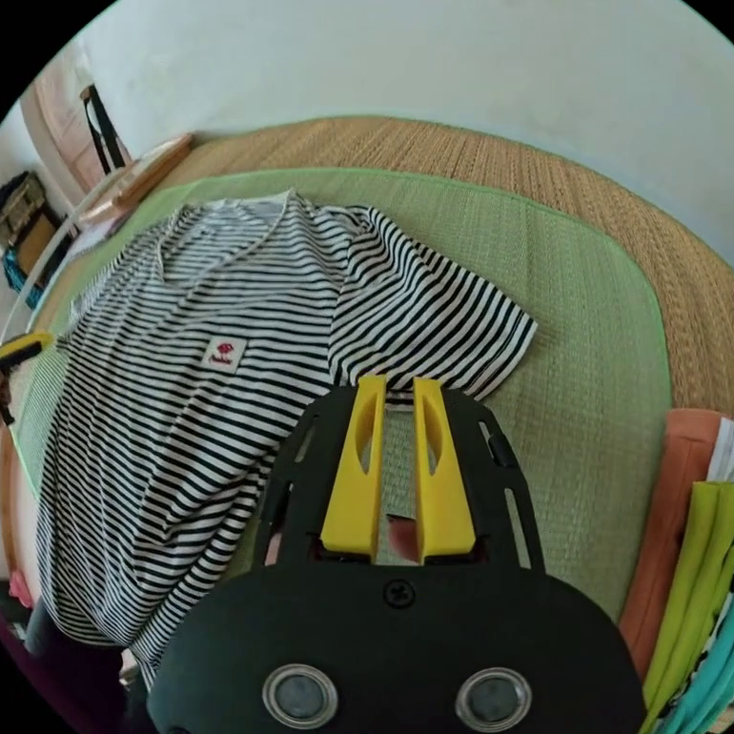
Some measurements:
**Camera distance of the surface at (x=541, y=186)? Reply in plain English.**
About 377 millimeters from the camera.

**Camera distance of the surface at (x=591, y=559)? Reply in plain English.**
About 155 millimeters from the camera.

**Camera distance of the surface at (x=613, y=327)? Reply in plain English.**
About 247 millimeters from the camera.

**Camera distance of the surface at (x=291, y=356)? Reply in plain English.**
About 274 millimeters from the camera.

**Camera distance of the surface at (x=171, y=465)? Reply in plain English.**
About 238 millimeters from the camera.

